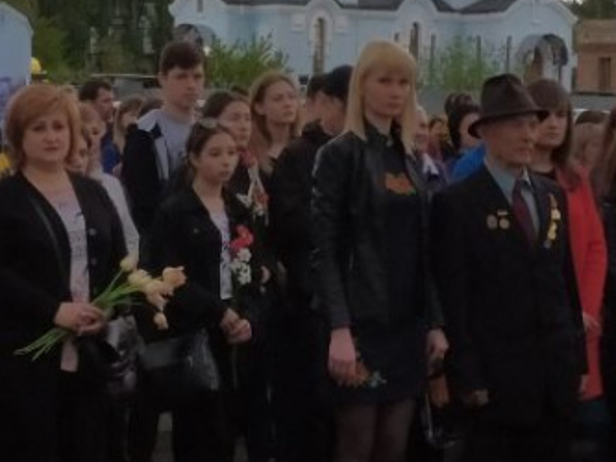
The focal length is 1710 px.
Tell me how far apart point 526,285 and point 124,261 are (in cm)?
158

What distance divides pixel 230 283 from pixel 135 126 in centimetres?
183

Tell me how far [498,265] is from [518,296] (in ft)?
0.47

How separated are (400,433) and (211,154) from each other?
1666 millimetres

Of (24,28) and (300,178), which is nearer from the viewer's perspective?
(300,178)

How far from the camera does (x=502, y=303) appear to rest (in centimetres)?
659

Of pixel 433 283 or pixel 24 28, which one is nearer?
pixel 433 283

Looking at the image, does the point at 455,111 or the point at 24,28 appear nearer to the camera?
the point at 455,111

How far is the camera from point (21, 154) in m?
6.82

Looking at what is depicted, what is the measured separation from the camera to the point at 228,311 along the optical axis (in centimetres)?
755

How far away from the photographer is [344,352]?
6.41 m

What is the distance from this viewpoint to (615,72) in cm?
7822

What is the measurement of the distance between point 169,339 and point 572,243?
5.87ft

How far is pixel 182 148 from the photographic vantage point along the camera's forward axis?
9.07 meters

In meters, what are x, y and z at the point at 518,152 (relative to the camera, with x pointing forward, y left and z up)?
(6.65, -0.82, 0.30)

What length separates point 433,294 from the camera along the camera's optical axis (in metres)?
6.64

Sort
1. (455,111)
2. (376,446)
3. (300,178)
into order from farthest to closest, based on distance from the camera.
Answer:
(455,111), (300,178), (376,446)

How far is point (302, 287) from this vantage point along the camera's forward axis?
27.2 ft

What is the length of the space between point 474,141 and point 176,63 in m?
2.23

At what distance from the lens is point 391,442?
21.7 ft

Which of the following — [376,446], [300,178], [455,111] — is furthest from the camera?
[455,111]

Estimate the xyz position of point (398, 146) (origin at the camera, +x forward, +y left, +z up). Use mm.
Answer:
(6691, -354, 329)

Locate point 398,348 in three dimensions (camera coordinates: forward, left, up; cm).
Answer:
(654, -34, -45)
